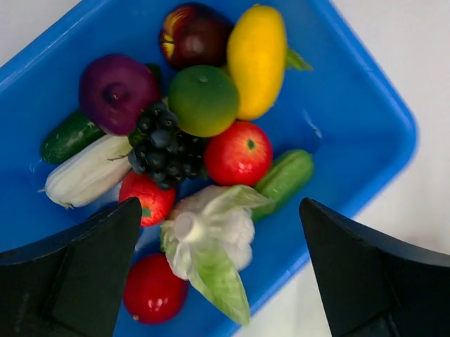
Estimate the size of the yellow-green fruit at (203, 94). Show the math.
Physical size ≈ 7.1 cm
Edges: (203, 65), (203, 136)
Size in the image = 136 − 65 = 71 px
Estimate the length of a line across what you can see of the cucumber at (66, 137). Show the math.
Physical size ≈ 3.7 cm
Edges: (57, 126), (78, 152)
Size in the image = √((78 − 57)² + (152 − 126)²) = 33 px
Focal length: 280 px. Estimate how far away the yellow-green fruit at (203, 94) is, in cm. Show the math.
Distance = focal length × physical size ÷ size in the image = 280 × 7.1 ÷ 71 = 28.0 cm
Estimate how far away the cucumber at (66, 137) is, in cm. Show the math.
Distance = focal length × physical size ÷ size in the image = 280 × 3.7 ÷ 33 = 31.4 cm
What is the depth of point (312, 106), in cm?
35.9
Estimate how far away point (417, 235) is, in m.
0.425
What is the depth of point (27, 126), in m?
0.277
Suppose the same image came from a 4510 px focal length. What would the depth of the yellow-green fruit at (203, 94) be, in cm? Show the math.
Distance = focal length × physical size ÷ size in the image = 4510 × 7.1 ÷ 71 = 451.0 cm
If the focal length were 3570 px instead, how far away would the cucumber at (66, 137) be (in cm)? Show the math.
Distance = focal length × physical size ÷ size in the image = 3570 × 3.7 ÷ 33 = 400.3 cm
